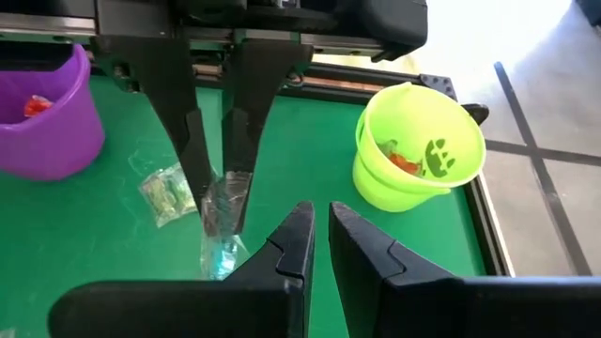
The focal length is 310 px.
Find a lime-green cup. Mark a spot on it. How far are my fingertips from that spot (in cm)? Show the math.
Where the fingertips would meet: at (329, 220), depth ≈ 10.9 cm
Lime-green cup: at (417, 146), depth ≈ 45.4 cm
Forward = object depth - fingertip depth = 45.4 - 10.9 = 34.5 cm
Right of the fingertips ≈ 16.4 cm
Down from the fingertips ≈ -5.0 cm
Total distance = √(forward² + right² + down²) = √(34.5² + 16.4² + (-5.0)²) = 38.5 cm
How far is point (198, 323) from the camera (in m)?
0.04
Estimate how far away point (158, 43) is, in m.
0.10
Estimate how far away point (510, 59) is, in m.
2.13
